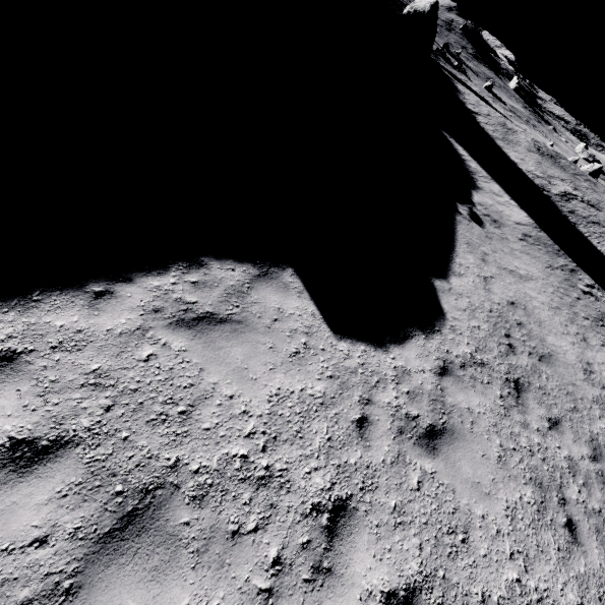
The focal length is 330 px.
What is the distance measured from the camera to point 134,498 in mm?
3197

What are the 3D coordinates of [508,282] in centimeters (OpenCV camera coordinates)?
(716, -69, 1123)

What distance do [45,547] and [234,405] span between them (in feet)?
6.84

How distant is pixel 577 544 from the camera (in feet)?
17.2

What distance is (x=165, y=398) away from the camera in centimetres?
393

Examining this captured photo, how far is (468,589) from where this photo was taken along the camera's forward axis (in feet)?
13.2

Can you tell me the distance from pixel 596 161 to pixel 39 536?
110350mm

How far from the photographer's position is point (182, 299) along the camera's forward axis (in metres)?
4.95

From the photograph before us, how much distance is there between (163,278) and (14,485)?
2.95 meters

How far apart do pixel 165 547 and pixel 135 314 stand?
8.95 ft

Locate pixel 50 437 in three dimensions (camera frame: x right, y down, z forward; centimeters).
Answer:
(-248, 133, 322)

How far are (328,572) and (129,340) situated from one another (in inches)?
139

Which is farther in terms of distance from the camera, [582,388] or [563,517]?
[582,388]

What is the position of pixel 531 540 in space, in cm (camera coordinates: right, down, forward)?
(346, 361, 491)

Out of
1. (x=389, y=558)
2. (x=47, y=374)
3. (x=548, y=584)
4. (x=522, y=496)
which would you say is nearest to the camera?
(x=47, y=374)

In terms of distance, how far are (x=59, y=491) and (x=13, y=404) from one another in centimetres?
100

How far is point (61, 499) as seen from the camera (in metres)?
2.97

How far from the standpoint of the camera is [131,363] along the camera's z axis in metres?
4.02

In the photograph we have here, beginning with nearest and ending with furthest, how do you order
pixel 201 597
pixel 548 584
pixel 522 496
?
pixel 201 597 → pixel 548 584 → pixel 522 496

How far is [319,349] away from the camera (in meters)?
5.52

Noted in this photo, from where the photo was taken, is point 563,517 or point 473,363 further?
point 473,363

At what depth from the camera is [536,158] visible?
23.9 m
